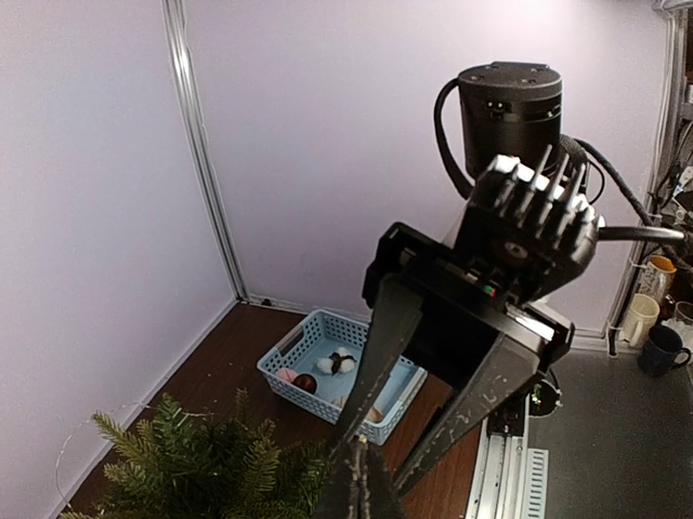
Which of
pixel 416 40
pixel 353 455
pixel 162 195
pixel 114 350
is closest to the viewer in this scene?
pixel 353 455

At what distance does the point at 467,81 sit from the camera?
0.529 feet

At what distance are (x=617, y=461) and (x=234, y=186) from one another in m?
1.044

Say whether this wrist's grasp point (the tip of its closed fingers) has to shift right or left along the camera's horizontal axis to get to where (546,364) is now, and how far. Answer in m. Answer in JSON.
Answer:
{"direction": "right", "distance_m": 0.088}

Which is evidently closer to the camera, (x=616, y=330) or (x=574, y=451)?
(x=574, y=451)

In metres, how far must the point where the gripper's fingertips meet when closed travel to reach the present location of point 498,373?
0.070

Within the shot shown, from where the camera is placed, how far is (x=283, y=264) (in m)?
0.967

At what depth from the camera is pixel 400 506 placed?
0.205 ft

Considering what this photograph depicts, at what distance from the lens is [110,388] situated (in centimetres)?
65.1

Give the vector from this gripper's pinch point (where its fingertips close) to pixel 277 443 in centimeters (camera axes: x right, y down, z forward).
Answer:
(-14.9, 27.1, 52.8)

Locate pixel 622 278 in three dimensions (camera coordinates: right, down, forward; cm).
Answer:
(58.0, 1.7, 65.2)

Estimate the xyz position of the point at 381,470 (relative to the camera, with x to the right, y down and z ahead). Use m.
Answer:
(0.006, 0.047, 0.076)

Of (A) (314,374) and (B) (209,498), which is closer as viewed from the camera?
(B) (209,498)

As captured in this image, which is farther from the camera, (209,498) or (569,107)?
(569,107)

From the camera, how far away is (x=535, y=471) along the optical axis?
1.646ft

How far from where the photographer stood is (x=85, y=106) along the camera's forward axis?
532 mm

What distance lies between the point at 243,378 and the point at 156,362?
0.234 meters

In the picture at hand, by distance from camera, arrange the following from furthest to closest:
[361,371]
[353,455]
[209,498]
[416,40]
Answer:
1. [416,40]
2. [209,498]
3. [361,371]
4. [353,455]

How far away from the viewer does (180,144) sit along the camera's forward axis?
79.5 centimetres

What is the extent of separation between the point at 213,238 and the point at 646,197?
1035 millimetres

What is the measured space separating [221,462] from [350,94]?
66.5cm

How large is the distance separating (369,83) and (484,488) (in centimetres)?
75.5

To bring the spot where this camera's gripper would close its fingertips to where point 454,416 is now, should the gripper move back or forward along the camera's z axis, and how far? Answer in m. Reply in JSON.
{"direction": "forward", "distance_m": 0.037}

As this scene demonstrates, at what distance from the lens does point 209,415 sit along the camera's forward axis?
2.244 feet

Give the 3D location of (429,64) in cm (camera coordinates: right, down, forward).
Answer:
(13.3, -37.8, 58.5)

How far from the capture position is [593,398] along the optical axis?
597 mm

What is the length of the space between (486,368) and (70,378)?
0.775m
